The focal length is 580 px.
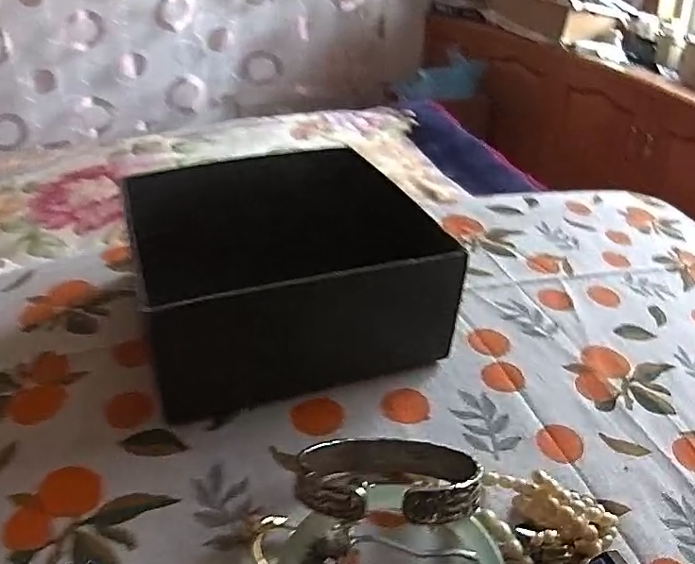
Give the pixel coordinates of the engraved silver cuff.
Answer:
(392, 478)

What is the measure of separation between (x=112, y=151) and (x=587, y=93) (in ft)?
4.194

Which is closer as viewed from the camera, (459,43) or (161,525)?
(161,525)

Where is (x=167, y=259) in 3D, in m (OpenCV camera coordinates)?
(-0.095, -0.014, 0.300)

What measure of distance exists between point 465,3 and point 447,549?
87.97 inches

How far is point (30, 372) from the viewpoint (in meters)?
0.240

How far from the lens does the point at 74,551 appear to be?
0.548 feet

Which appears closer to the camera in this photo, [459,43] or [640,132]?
[640,132]

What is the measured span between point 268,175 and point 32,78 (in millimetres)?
1861

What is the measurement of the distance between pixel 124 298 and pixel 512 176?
3.415 ft

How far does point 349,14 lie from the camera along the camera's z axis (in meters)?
2.036

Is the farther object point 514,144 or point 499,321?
point 514,144

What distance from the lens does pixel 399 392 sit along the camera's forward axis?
0.241 meters

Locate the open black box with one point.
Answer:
(292, 281)

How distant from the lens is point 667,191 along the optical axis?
134.9 cm

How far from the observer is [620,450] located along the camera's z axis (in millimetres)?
219

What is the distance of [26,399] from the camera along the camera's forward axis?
0.226 meters

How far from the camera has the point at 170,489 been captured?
0.193 m

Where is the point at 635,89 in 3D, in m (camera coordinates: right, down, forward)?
(0.763, -0.555, 1.381)
